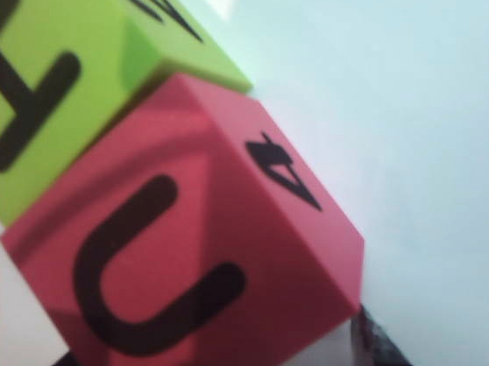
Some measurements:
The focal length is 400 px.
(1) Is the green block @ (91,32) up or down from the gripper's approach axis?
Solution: up
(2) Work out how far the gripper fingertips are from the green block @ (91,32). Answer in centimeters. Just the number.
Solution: 6.8
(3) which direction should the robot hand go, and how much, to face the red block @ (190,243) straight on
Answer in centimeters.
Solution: left: 0.6, then up: 3.2
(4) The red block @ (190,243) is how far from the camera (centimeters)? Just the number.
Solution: 7.0
